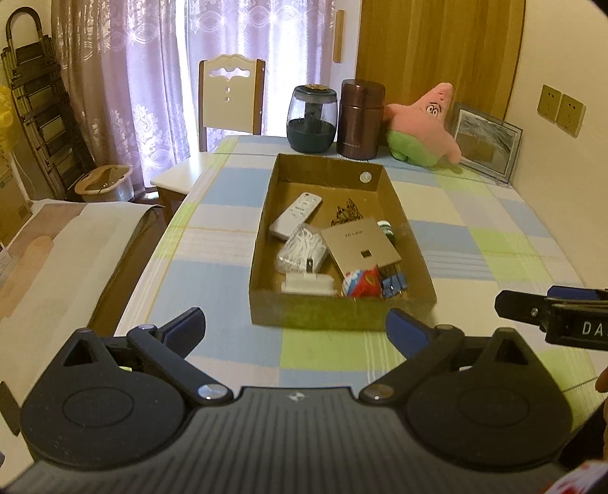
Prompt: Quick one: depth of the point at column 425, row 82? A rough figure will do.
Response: The depth is 24 inches.

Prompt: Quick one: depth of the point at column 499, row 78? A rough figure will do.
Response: The depth is 22 inches.

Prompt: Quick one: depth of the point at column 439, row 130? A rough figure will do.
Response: The depth is 24 inches.

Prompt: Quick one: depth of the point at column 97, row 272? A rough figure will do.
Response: The depth is 27 inches.

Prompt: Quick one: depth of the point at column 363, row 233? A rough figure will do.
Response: The depth is 15 inches.

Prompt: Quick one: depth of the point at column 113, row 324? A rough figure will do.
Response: The depth is 27 inches.

